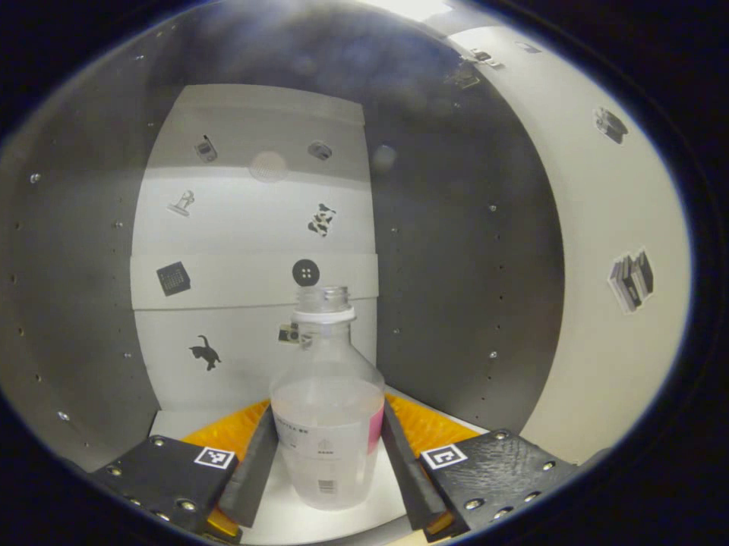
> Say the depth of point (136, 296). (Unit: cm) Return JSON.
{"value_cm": 20}
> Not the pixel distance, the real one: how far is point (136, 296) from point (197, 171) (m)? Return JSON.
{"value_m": 0.21}
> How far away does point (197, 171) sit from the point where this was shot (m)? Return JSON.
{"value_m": 0.25}
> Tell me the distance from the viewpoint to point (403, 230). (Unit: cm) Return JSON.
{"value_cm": 34}
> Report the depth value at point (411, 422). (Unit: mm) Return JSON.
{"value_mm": 101}
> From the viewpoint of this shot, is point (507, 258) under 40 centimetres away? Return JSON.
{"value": true}
